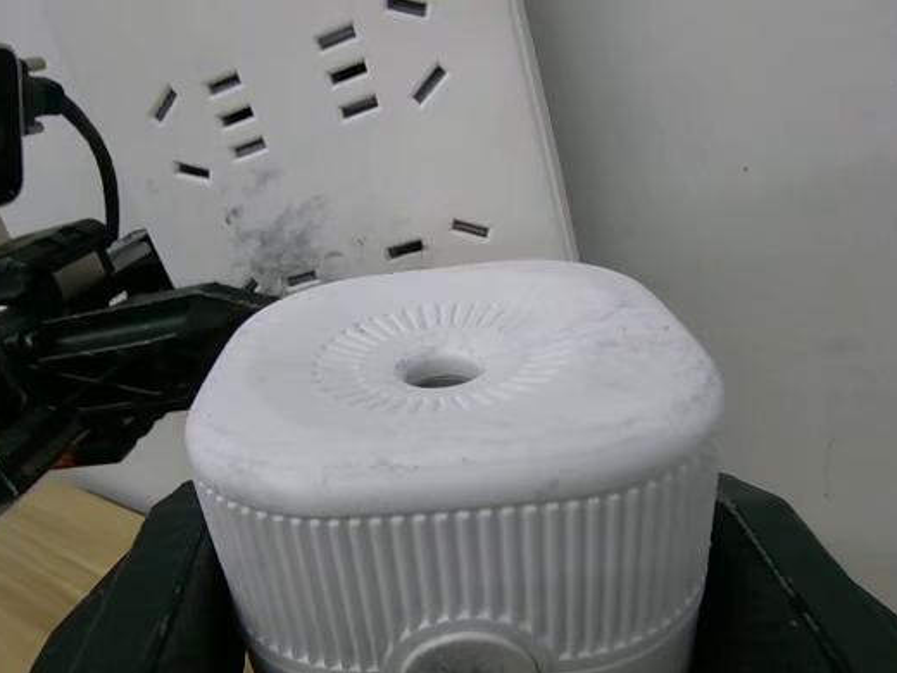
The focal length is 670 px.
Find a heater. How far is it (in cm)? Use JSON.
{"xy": [454, 513], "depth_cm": 5.9}
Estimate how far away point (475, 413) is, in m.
0.065
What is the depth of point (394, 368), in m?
0.079
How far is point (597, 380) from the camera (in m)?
0.067
